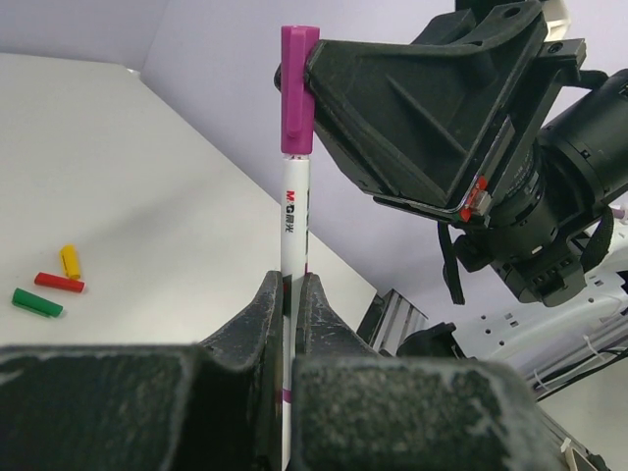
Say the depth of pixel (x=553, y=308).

42.2 cm.

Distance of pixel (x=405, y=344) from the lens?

46.1 cm.

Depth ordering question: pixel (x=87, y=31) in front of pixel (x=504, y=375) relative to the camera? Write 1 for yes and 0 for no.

0

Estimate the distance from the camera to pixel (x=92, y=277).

40.9 cm.

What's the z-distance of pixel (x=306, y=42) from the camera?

11.9 cm.

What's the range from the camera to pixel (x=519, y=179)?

19.6 cm.

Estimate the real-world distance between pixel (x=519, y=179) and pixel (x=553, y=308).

29.8 cm.

